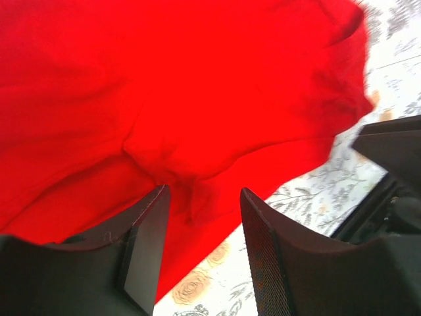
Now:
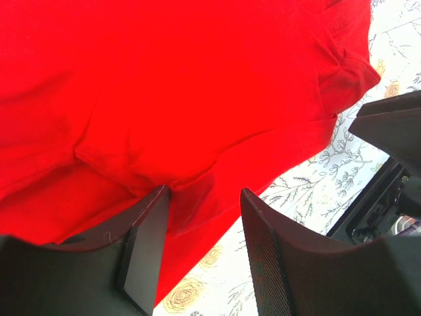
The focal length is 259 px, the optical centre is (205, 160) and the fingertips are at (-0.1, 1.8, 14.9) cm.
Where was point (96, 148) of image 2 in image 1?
[138, 144]
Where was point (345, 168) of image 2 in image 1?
[341, 184]
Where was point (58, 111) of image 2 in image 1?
[113, 113]
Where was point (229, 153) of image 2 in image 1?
[243, 159]
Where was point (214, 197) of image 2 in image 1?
[225, 196]
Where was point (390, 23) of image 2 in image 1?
[385, 60]
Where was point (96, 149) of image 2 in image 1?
[138, 145]
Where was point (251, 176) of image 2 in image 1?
[258, 181]
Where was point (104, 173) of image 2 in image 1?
[143, 166]
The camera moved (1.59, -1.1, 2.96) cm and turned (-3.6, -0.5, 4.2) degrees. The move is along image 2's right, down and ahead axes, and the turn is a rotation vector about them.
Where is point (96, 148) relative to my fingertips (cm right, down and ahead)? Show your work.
In image 1: (138, 144)
Lens distortion: small
Without the rotation = (138, 144) rotated by (3.6, 0.5, -4.2) degrees = (138, 133)
Shift in x = 138 - 96 = 42 px
Pixels from centre = 138 - 205 = -67 px
Depth = (focal length × move right - pixels from centre × move ahead) / shift = (259 × 1.59 - (-67) × 2.96) / 42 = (411.81 - (-198.32)) / 42 = 610.13 / 42 = 14.5 cm
Right of the camera = (x - centre x) × depth / focal length = (96 - 205) × 14.5 / 259 = -6.1 cm
Down from the camera = (y - centre y) × depth / focal length = (148 - 160) × 14.5 / 259 = -0.7 cm
Offset = (right, down, depth) - fingertips = (-6.1, -0.7, 14.5) - (-0.1, 1.8, 14.9) = (-6.0, -2.5, -0.4) cm
Between the fingers? no
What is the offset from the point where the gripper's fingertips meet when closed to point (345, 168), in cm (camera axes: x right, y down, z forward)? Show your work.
In image 1: (341, 184)
Lens distortion: small
Without the rotation = (341, 184) rotated by (3.6, 0.5, -4.2) degrees = (344, 158)
Shift in y = 158 - 168 = -10 px
Pixels from centre = 158 - 160 = -2 px
Depth = (focal length × move down - pixels from centre × move ahead) / shift = (259 × (-1.1) - (-2) × 2.96) / (-10) = (-284.9 - (-5.92)) / (-10) = -278.98 / (-10) = 27.9 cm
Right of the camera = (x - centre x) × depth / focal length = (345 - 205) × 27.9 / 259 = 15.1 cm
Down from the camera = (y - centre y) × depth / focal length = (168 - 160) × 27.9 / 259 = 0.9 cm
Offset = (right, down, depth) - fingertips = (15.1, 0.9, 27.9) - (-0.1, 1.8, 14.9) = (15.2, -0.9, 13.0) cm
Between the fingers? no
